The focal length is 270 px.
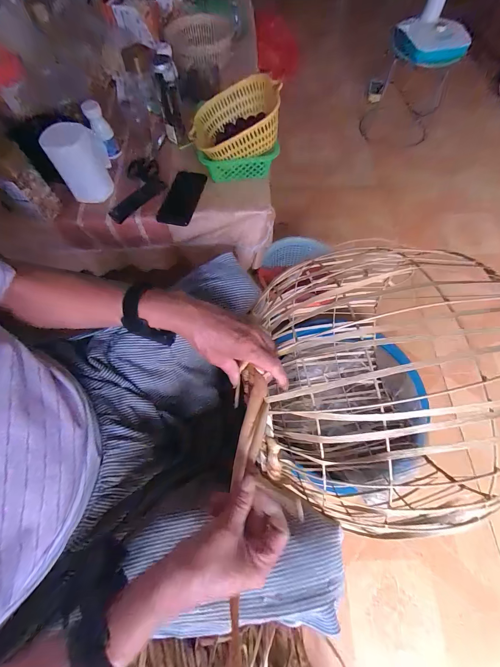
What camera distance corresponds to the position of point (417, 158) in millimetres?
1332

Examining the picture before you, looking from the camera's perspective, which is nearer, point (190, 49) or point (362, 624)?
point (362, 624)

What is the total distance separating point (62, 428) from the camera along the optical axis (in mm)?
298

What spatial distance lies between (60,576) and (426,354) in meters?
0.948

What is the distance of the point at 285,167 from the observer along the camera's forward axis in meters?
1.200

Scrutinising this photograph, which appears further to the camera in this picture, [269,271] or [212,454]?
[269,271]

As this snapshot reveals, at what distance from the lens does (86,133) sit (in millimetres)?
557

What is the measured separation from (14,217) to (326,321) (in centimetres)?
80.6

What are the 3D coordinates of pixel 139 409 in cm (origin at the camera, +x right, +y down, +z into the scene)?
(-17.7, 12.1, 43.1)

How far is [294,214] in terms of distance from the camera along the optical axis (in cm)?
115.9

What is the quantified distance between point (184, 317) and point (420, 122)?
6.468 ft

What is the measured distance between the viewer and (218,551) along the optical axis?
27.0 centimetres

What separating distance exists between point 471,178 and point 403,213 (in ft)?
1.805

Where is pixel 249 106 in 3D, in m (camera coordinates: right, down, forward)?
(-0.001, -0.536, 0.640)

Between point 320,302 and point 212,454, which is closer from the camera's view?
point 212,454

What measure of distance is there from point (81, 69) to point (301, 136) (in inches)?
33.76

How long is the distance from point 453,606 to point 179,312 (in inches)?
39.40

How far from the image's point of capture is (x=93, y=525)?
339 mm

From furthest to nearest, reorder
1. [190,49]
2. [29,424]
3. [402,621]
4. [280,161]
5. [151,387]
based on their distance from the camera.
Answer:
[280,161], [190,49], [402,621], [151,387], [29,424]

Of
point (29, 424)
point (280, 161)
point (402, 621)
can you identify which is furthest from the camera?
point (280, 161)

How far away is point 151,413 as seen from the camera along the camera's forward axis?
449 mm

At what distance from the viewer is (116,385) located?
425mm

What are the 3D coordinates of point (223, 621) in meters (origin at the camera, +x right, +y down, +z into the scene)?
(-0.031, 0.339, 0.318)
